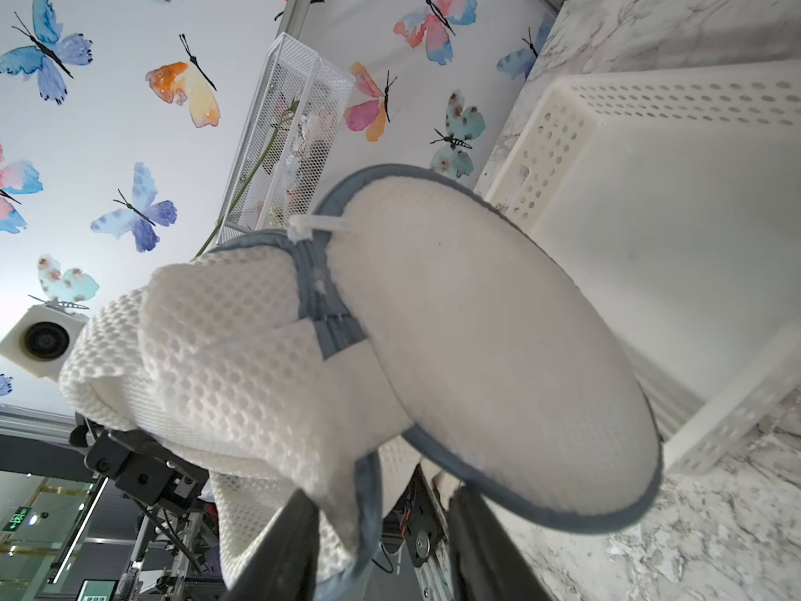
Does the white perforated basket at (x=692, y=185) lie on the left-hand or right-hand side of the gripper? Tell me briefly.
Right, I think.
To aim the TCP right at the white perforated basket at (x=692, y=185), is that up or down in the image? Tell me briefly.
Should be up.
Forward distance along the tool axis, fingertips to the white perforated basket at (x=692, y=185) (m)? Tell me briefly.
0.279 m.
